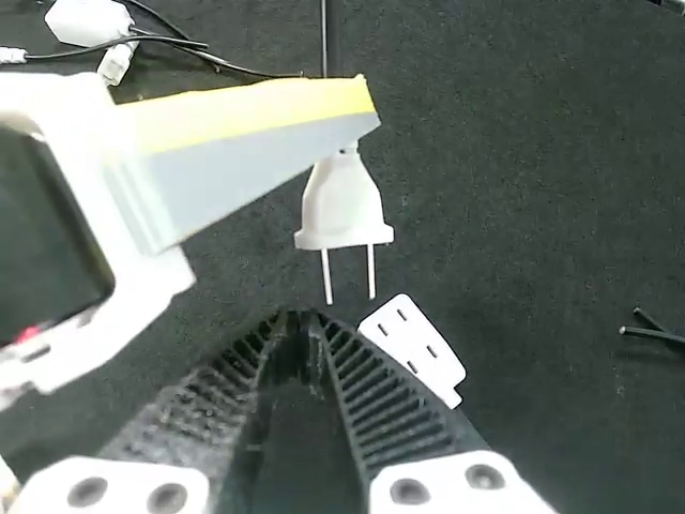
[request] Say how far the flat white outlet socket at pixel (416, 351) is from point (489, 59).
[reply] Roughly 21.8 centimeters.
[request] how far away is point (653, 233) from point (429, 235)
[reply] Roughly 12.4 centimeters.
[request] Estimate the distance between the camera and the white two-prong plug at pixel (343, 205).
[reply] Roughly 12.1 centimeters.
